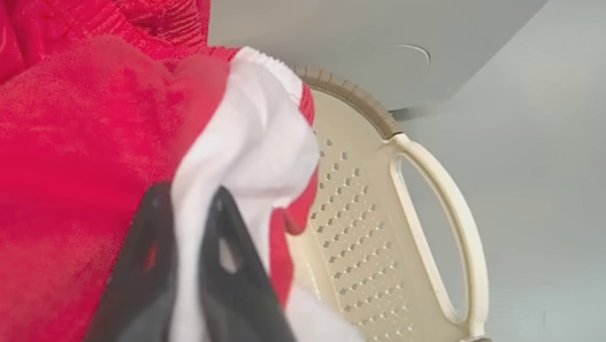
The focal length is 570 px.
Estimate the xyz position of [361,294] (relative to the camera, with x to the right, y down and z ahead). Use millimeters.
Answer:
(33, 74, 367)

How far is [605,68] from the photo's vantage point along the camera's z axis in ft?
1.840

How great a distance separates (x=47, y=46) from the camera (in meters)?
0.139

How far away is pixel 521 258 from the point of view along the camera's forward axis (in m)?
0.464

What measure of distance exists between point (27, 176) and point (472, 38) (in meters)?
0.334

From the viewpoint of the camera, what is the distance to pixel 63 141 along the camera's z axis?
0.101 metres

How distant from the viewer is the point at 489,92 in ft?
1.698

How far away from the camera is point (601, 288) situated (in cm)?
47.2

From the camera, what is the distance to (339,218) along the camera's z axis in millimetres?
375

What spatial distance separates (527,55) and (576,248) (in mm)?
173

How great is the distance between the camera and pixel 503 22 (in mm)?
371

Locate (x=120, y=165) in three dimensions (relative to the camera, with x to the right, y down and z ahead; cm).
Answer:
(-3.3, 0.0, 10.0)

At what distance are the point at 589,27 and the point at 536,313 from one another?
0.288m

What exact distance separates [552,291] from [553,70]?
7.83 inches

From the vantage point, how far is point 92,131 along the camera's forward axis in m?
0.102

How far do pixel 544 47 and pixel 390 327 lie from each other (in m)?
0.336

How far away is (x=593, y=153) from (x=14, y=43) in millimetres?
497

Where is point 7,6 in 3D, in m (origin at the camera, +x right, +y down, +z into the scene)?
(-0.076, -0.042, 0.131)
